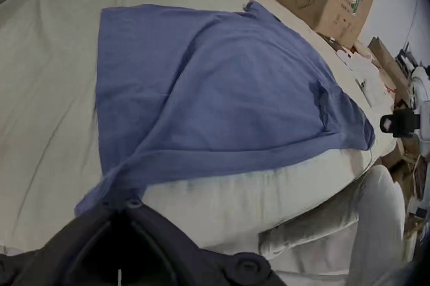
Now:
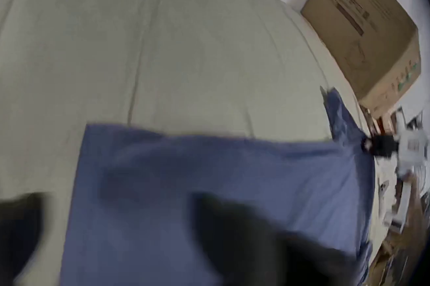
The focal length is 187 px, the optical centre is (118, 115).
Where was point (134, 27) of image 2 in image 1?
[114, 1]
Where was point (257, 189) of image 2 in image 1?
[188, 37]
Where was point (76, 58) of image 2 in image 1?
[87, 14]
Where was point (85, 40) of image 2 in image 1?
[90, 8]
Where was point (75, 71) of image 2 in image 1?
[88, 17]
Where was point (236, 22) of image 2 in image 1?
out of view
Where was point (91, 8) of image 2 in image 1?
out of view
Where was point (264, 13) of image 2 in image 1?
out of view
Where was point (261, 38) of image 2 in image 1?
out of view
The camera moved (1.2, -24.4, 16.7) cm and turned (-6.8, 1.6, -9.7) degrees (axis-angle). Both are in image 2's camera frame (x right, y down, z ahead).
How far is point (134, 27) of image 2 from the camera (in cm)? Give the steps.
Match in image 1: (114, 1)
Lens distortion: too large to triangulate
Estimated depth ≈ 26.2 cm
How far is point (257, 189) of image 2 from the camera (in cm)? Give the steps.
Match in image 1: (188, 37)
Lens distortion: too large to triangulate
Estimated depth ≈ 15.0 cm
